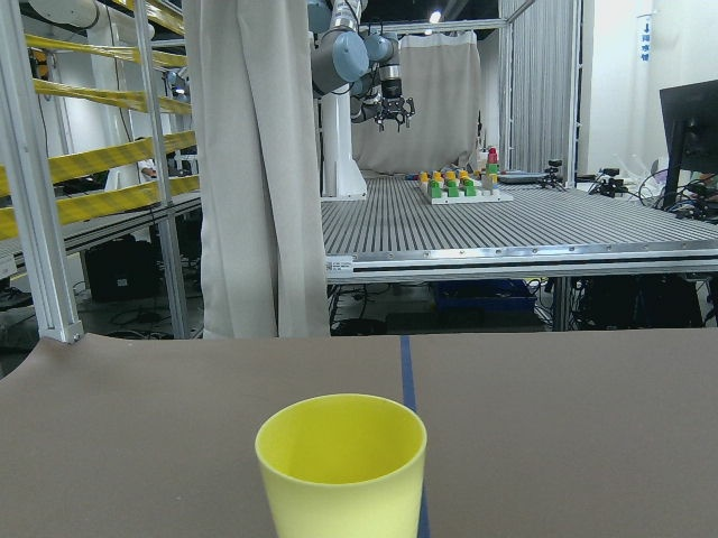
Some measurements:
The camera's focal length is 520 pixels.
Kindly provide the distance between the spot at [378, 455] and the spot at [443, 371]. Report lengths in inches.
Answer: 9.3 inches
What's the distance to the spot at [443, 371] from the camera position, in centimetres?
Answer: 49.5 centimetres
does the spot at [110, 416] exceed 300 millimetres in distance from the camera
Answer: yes
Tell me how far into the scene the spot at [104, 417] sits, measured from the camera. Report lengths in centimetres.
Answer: 43.9 centimetres
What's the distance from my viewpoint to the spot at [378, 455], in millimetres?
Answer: 270 millimetres
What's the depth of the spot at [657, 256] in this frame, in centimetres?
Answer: 113.3 centimetres
